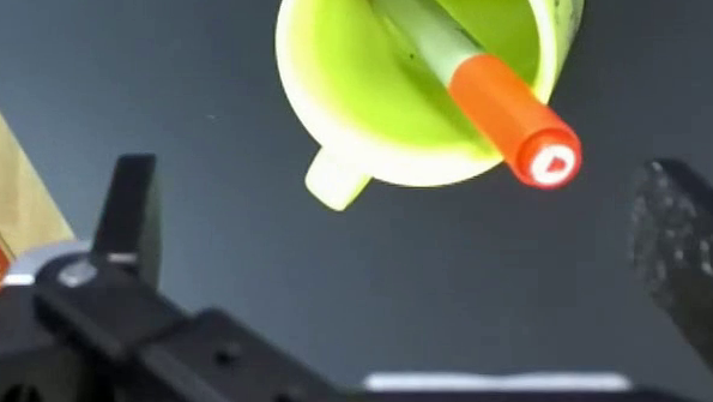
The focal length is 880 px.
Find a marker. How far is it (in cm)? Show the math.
Position in the image: (477, 77)
Endpoints: (450, 97), (493, 55)
Size in pixels = sqrt((493 - 450)^2 + (97 - 55)^2) = 60 px
True size: about 1.8 cm
Distance = focal length * true size / size in pixels = 880 * 1.8 / 60 = 26.4 cm
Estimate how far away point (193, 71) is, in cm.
41.4
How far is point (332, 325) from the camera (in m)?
0.425
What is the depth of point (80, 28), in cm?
43.5
